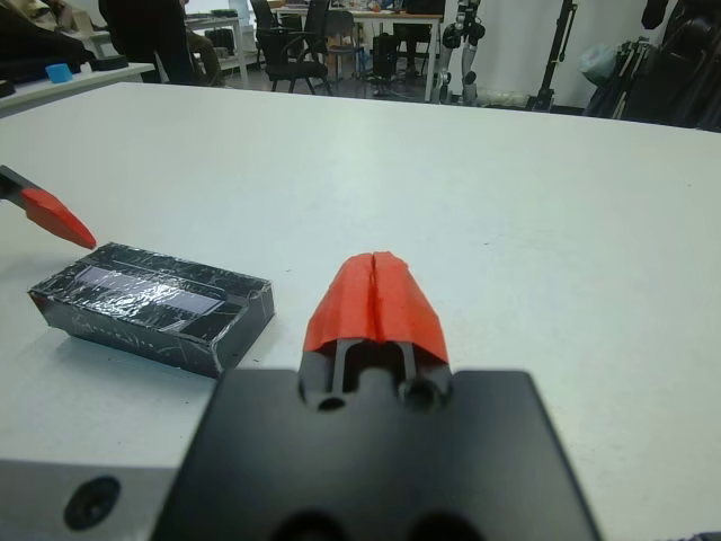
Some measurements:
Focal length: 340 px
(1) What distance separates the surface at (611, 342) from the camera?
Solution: 0.184 m.
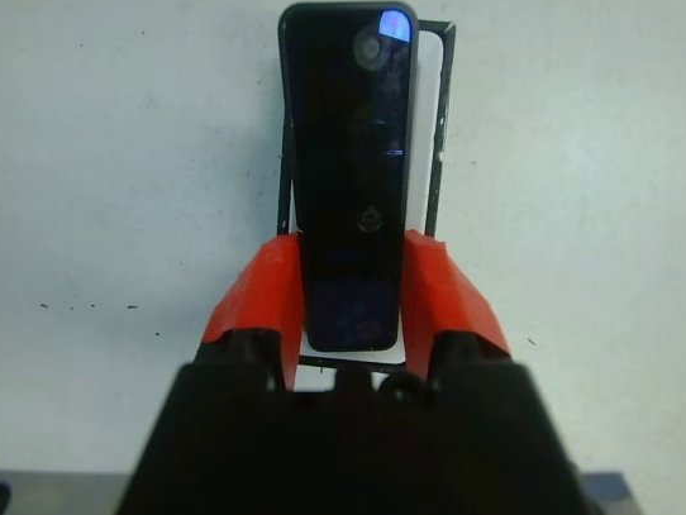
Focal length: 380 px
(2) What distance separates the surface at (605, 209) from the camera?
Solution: 0.129 m.
